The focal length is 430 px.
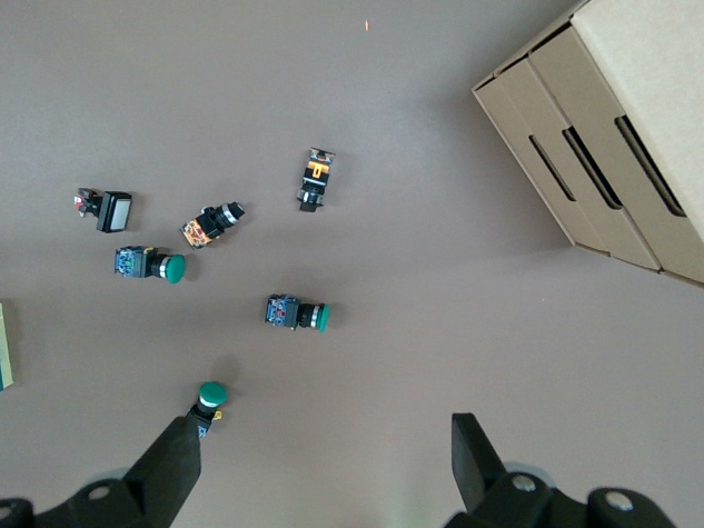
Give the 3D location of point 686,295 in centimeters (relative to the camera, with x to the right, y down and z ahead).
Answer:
(45.1, 4.2, 57.2)

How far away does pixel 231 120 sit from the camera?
52.8 cm

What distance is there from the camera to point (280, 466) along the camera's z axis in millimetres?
631

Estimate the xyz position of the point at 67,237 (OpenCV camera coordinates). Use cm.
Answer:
(-37.3, -3.5, 56.0)

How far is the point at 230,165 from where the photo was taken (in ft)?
1.771

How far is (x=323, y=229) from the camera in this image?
55.6 cm

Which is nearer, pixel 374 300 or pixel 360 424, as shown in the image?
pixel 374 300

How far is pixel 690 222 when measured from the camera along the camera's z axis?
1.008 ft

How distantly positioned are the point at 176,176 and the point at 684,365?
73.4 cm

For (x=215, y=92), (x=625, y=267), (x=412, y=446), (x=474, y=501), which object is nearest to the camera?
(x=474, y=501)

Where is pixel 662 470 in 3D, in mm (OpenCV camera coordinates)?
(459, 306, 628)

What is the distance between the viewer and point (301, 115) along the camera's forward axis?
527 mm

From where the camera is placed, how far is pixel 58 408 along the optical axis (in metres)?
0.613

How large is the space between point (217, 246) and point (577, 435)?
575 millimetres

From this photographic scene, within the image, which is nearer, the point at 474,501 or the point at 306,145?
the point at 474,501

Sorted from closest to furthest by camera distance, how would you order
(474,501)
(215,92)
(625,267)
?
(474,501)
(215,92)
(625,267)

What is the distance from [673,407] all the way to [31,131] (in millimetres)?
938

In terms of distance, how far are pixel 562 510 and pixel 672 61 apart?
31.1cm

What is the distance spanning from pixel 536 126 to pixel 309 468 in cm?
54.4

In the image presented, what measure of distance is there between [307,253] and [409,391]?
242mm

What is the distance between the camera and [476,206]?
549 millimetres

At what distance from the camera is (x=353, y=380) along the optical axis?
1.973 feet
